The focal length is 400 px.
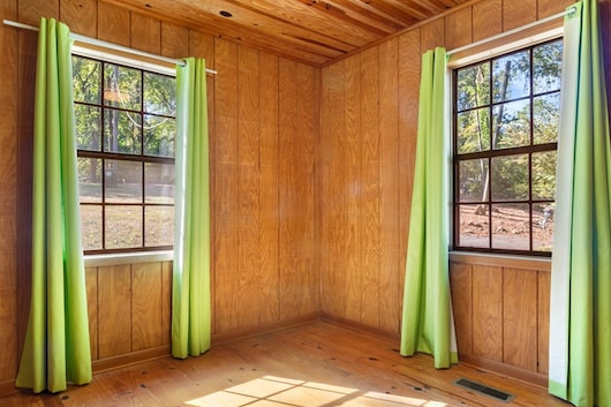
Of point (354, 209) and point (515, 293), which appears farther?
point (354, 209)

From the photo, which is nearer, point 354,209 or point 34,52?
point 34,52

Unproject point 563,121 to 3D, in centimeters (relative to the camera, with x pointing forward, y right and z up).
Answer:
(230, 151, 48)

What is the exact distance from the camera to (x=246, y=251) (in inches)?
143

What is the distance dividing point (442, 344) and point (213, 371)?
5.32 ft

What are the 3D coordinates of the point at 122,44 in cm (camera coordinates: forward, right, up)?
(298, -133, 116)

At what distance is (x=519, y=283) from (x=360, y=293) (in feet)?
4.81

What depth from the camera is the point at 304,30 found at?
3353 millimetres

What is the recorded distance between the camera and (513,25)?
265 centimetres

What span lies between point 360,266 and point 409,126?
4.44 feet

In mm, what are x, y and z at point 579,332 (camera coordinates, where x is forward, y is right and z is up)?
(2183, 1536, -724)

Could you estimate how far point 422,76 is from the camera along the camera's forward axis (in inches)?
120

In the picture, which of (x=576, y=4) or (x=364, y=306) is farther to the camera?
(x=364, y=306)

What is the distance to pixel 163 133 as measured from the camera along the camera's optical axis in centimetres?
324

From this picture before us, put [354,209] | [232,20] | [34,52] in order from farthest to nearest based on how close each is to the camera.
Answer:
[354,209] → [232,20] → [34,52]

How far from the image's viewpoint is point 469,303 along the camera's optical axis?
9.45 ft

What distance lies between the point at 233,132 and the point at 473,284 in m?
2.30

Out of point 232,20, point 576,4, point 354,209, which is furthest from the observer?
point 354,209

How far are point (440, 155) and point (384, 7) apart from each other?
3.86ft

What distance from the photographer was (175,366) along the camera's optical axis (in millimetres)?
2956

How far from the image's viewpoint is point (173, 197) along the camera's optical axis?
3.30 m

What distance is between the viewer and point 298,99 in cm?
397

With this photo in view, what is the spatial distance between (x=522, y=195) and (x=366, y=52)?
1903 millimetres
